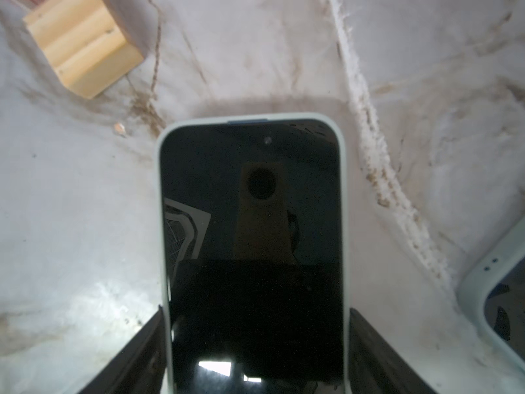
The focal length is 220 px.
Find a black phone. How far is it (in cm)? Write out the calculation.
Pixel: (252, 174)
Edges: (163, 257), (345, 252)
Apparent size = √((345 − 163)² + (257 − 252)²) = 182 px
True size ≈ 7.2 cm
Distance = focal length × true size ÷ apparent size = 220 × 7.2 ÷ 182 = 8.7 cm
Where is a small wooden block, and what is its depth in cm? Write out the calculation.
Pixel: (90, 52)
Edges: (49, 63), (113, 17)
Apparent size = √((113 − 49)² + (63 − 17)²) = 79 px
True size ≈ 3.0 cm
Distance = focal length × true size ÷ apparent size = 220 × 3.0 ÷ 79 = 8.4 cm
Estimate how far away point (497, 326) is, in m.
0.089
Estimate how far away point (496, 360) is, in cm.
9.9
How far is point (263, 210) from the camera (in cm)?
8.8
